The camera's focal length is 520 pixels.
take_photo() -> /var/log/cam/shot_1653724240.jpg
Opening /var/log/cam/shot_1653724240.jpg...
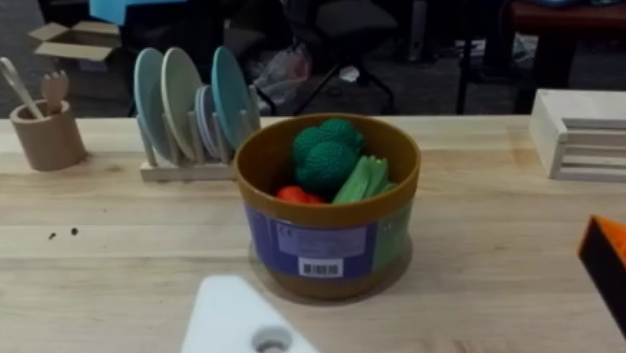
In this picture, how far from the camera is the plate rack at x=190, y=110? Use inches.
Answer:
20.9
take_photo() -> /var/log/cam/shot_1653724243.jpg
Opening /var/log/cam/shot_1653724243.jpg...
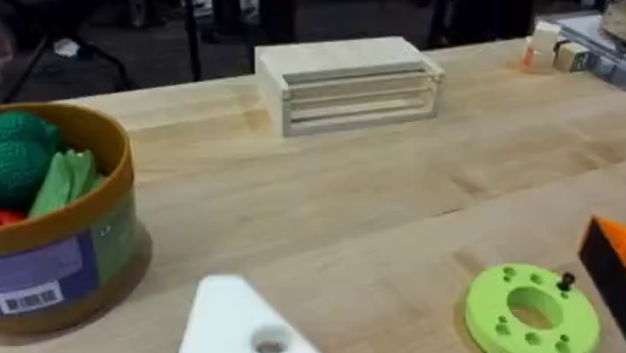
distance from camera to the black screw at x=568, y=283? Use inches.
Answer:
14.0
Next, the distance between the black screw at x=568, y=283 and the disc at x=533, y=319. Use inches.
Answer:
1.4
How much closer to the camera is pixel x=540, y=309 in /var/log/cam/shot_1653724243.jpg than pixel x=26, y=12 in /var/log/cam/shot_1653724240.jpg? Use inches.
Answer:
165.3
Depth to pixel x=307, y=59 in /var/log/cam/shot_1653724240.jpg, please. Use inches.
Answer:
119.4
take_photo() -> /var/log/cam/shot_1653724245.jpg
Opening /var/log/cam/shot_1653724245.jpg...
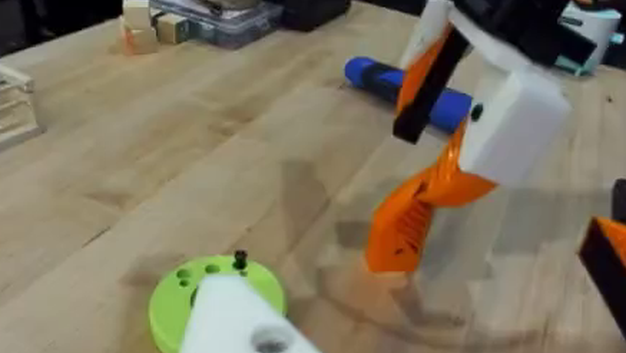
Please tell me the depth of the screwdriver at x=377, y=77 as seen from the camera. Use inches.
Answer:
25.1
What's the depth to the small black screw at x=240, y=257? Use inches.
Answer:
14.3
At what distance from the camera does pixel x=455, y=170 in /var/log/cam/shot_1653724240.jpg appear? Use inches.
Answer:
21.7
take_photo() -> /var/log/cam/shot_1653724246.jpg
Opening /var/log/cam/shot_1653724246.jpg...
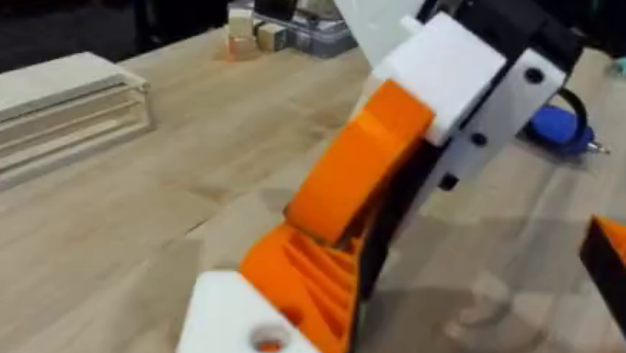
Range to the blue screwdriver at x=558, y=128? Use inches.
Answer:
21.7
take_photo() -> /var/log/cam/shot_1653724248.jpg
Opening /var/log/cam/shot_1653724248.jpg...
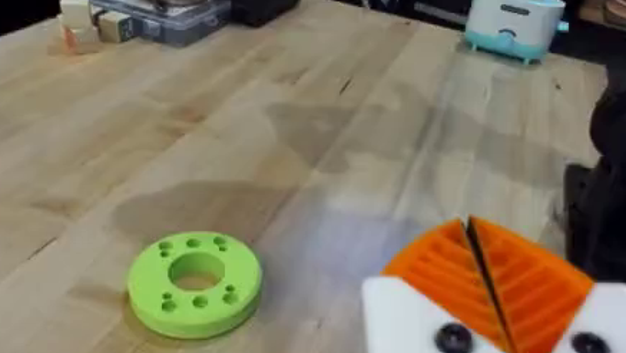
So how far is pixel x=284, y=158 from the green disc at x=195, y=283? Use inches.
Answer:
7.4
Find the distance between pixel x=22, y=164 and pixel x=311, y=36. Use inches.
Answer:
18.3
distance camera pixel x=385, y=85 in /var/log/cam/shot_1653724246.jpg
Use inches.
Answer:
6.7
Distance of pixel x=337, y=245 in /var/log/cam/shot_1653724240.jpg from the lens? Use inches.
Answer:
14.0
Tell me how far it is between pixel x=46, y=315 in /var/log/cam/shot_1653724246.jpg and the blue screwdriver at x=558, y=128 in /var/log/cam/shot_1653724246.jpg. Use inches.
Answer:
19.8
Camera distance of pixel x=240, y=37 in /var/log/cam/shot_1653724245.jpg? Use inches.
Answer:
28.8
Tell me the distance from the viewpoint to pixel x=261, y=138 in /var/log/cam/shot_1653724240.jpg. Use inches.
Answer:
16.8
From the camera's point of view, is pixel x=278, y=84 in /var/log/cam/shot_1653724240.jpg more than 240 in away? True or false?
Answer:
False.
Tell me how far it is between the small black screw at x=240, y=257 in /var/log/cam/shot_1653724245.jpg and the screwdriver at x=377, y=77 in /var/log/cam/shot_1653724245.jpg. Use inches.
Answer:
13.8
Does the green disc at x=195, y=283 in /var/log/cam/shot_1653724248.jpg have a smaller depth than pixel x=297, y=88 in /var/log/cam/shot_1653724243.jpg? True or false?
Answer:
True.
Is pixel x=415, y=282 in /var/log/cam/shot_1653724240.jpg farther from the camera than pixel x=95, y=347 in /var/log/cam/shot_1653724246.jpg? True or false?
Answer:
True.
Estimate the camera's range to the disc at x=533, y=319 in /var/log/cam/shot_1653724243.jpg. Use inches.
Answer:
14.0
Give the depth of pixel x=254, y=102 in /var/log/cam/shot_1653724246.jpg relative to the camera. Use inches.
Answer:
25.0
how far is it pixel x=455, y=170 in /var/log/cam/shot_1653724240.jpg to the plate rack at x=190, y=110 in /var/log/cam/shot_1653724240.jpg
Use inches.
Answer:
11.0
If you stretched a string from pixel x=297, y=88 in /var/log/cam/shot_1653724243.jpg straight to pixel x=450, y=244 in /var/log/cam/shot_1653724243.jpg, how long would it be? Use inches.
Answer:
8.7
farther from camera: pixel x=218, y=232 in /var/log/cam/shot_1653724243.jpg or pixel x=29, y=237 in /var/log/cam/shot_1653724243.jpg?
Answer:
pixel x=218, y=232 in /var/log/cam/shot_1653724243.jpg
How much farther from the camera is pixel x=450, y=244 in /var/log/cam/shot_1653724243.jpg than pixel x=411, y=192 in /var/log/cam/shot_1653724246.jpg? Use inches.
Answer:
8.2
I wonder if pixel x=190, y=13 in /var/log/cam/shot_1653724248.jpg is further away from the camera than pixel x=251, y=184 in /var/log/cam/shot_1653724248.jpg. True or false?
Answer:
True.
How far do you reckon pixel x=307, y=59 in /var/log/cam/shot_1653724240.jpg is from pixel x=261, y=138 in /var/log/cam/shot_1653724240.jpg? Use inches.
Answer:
105.6
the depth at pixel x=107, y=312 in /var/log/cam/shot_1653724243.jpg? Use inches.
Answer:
13.9
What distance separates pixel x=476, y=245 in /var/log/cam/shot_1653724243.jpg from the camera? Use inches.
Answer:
16.6
